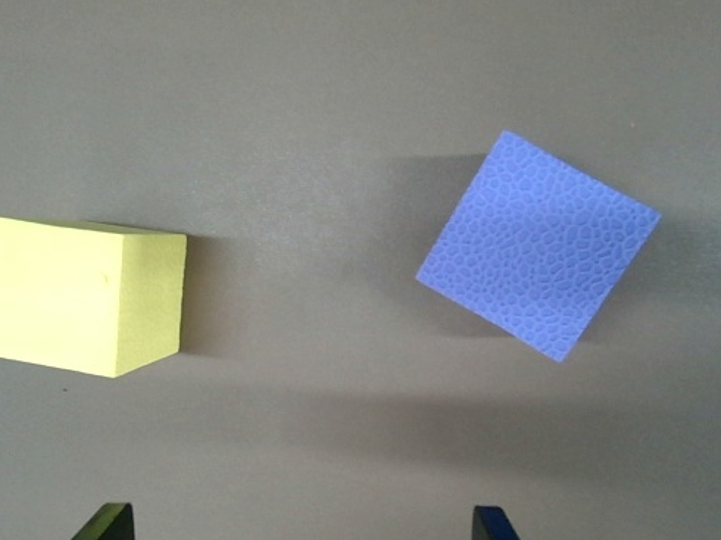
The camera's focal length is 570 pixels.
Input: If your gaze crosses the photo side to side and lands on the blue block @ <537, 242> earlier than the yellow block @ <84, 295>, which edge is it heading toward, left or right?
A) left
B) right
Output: A
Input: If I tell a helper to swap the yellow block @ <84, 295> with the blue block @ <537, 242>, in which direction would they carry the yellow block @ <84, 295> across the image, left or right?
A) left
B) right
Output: B
